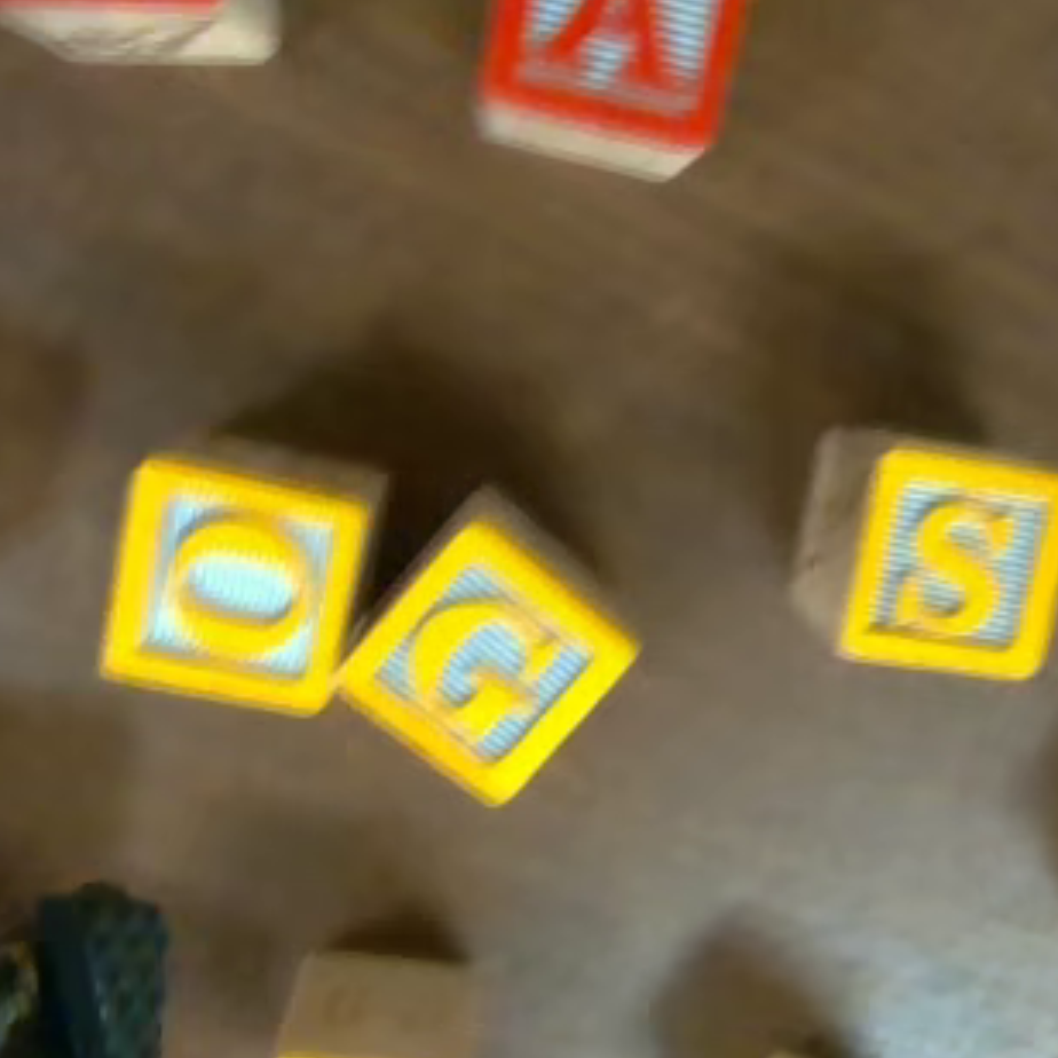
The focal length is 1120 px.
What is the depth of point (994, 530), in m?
0.161
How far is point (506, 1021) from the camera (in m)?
0.203
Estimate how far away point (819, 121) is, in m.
0.176
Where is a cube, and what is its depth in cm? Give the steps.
Location: (620, 25)
Opposite edges: (492, 20), (734, 57)
Apparent size = sqrt((734 - 492)^2 + (57 - 20)^2) = 245 px
Physical size ≈ 3.1 cm
Distance = focal length * physical size / apparent size = 1120 * 3.1 / 245 = 14.2 cm
